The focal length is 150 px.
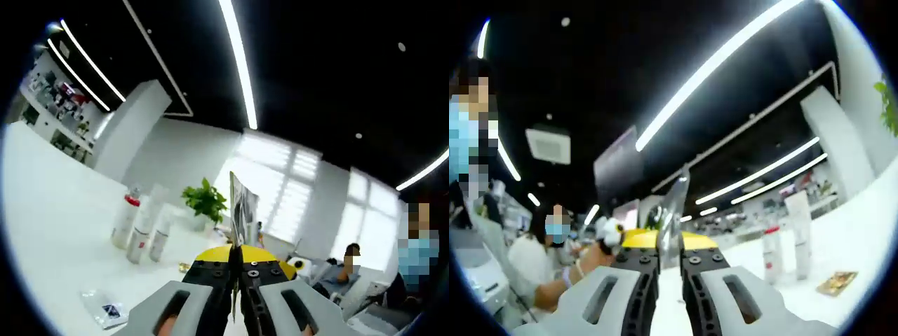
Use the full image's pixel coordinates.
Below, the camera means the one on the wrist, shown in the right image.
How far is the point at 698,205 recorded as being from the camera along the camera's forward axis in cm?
564.6

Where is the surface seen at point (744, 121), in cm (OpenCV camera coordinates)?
(151.6, -94.1, 270.3)

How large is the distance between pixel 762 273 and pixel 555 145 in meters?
3.095

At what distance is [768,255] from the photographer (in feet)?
0.725

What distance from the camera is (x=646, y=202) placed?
513.6 cm

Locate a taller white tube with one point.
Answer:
(800, 235)

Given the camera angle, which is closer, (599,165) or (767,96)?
(599,165)

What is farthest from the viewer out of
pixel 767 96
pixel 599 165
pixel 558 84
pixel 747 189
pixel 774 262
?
pixel 747 189

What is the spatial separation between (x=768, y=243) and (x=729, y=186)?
203.29 inches

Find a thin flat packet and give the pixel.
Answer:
(675, 210)

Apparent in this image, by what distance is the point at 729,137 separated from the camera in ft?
9.547

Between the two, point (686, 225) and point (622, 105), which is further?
point (686, 225)

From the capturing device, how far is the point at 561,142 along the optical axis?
6.948 feet

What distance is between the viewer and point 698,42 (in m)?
1.403

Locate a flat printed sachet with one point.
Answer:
(836, 282)

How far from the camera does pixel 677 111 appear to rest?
8.141 feet

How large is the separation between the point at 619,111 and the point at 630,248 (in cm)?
254.7

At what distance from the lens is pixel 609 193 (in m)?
1.026

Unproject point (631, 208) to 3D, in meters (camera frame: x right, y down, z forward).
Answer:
(-0.258, 0.267, 0.918)

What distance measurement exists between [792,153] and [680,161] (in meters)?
3.482

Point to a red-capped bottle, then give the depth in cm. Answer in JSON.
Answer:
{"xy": [772, 253], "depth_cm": 21.5}
